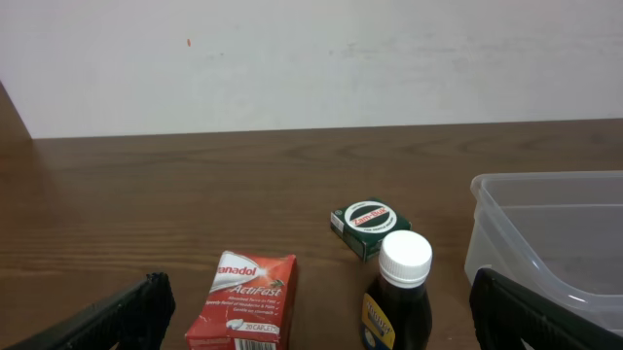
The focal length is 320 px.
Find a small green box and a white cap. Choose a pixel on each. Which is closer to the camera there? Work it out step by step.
Small green box: at (366, 220), depth ≈ 34.3 cm
White cap: at (405, 257), depth ≈ 18.1 cm
Depths: 18.1 < 34.3
Closer: white cap
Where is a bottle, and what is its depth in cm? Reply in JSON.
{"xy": [396, 317], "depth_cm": 19.8}
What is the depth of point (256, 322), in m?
0.231
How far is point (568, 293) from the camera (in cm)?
17.2
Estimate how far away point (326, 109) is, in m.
0.608
